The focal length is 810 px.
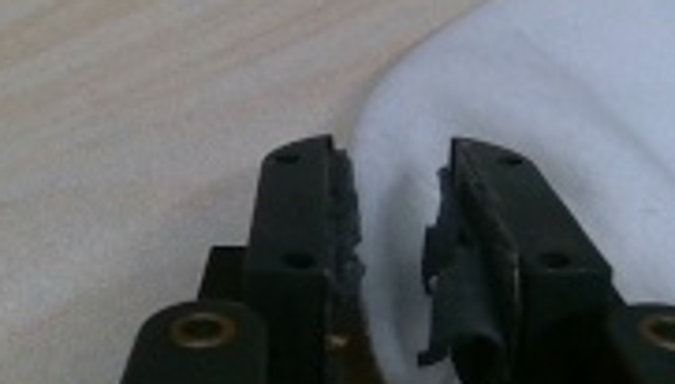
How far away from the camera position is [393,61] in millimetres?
128

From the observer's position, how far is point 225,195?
0.378ft

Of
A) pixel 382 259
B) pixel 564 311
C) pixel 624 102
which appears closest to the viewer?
pixel 564 311

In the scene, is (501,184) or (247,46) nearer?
(501,184)

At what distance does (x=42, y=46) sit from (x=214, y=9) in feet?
0.089

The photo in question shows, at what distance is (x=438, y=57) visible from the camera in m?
0.114

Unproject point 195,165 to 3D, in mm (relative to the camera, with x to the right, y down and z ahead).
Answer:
(-21, -4, 117)

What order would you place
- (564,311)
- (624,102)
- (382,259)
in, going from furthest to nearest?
(624,102) > (382,259) > (564,311)

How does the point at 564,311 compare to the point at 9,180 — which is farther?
the point at 9,180

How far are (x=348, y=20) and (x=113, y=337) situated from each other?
0.062 meters

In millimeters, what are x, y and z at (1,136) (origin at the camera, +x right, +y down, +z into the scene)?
(-48, -8, 115)

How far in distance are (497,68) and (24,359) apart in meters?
0.074

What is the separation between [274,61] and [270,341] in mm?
63

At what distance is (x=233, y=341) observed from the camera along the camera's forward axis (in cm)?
6.6

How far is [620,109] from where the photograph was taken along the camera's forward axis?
0.381 feet

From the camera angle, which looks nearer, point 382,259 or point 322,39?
point 382,259

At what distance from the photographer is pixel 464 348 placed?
7.8 cm

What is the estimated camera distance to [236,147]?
0.119 m

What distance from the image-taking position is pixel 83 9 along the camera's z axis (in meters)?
0.125

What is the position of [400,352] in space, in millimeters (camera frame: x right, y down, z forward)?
(7, 18, 91)

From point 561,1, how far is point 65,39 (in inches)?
3.16

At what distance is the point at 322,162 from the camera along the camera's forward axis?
0.295 ft

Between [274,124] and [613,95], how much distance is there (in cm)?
5.0
